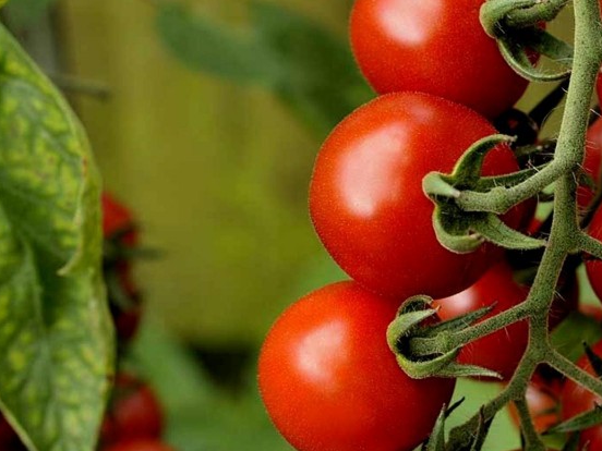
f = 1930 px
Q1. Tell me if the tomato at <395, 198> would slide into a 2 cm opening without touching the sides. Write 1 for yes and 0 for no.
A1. 0

